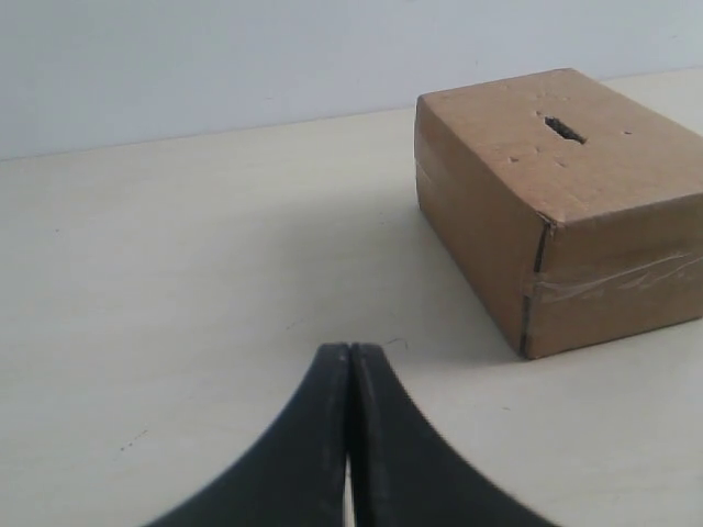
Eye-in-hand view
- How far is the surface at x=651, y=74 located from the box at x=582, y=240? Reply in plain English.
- Straight-line distance, the surface at x=651, y=74 to the box at x=582, y=240: 534 millimeters.
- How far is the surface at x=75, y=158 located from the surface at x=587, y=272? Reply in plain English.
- Straight-line distance, the surface at x=75, y=158 to the surface at x=587, y=272: 575 millimeters.
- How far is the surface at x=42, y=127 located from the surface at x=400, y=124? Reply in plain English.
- Straight-line distance, the surface at x=42, y=127 to the surface at x=400, y=124: 413 millimeters.
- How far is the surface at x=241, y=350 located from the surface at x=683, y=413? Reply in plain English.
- Straight-line distance, the surface at x=241, y=350 to the surface at x=683, y=413: 261 millimeters.
